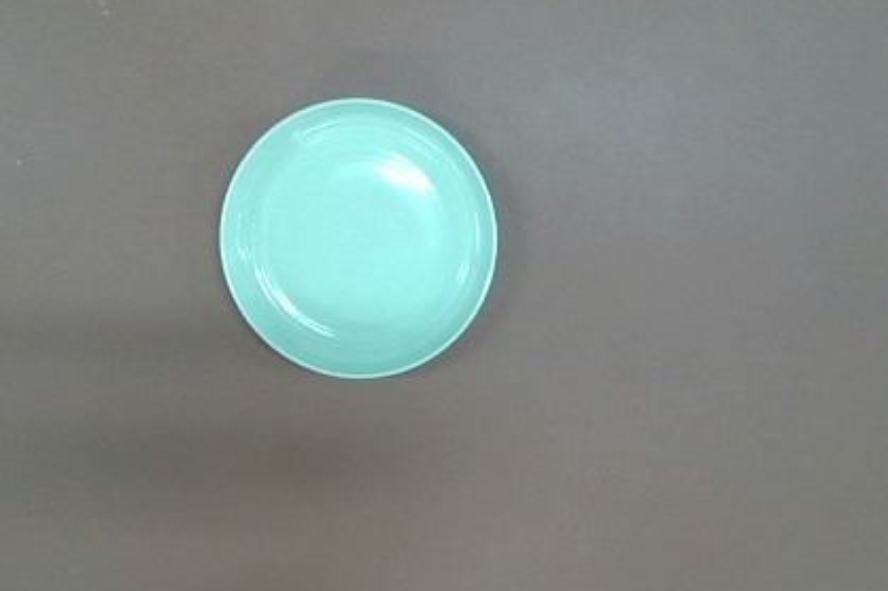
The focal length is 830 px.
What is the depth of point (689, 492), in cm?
63.7
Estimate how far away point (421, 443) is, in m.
0.637
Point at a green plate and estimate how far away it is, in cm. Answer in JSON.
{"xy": [357, 226], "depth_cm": 60.5}
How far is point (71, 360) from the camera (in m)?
0.634
